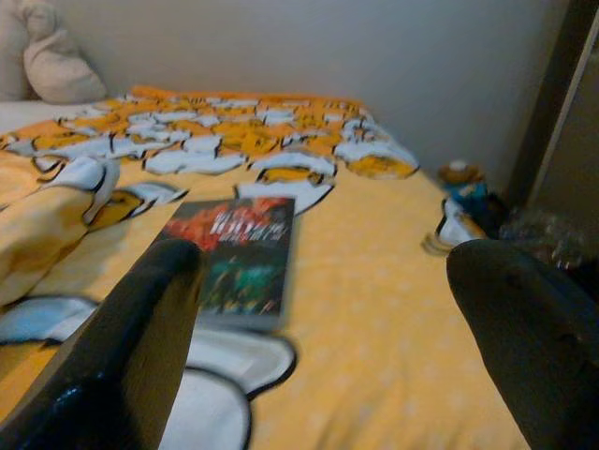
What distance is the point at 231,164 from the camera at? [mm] 630 mm.
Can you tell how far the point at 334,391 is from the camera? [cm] 24.5 cm.
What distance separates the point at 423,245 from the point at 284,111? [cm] 78.7 cm.
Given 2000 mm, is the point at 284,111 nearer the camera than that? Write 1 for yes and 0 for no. 1
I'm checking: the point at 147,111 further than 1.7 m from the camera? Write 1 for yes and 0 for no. 0
